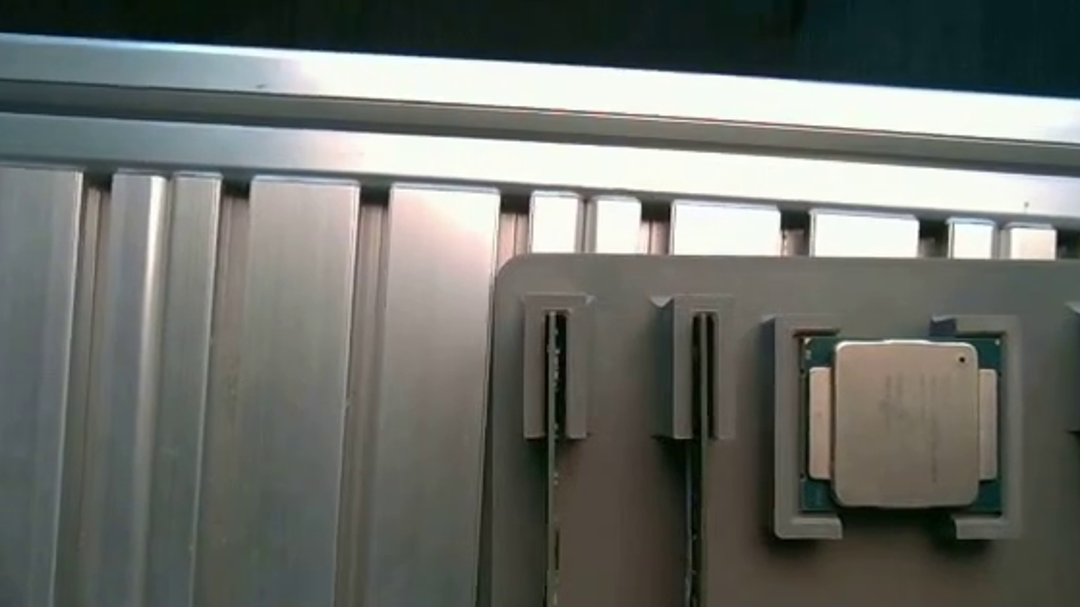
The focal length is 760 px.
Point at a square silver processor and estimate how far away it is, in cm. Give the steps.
Position in the image: (905, 393)
Edges: (907, 341), (907, 507)
Size in the image = 507 - 341 = 166 px
Actual size ~ 4.2 cm
Depth = focal length * actual size / size in the image = 760 * 4.2 / 166 = 19.2 cm
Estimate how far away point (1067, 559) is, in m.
0.207
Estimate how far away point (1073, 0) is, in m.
1.111
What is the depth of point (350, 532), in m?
0.213
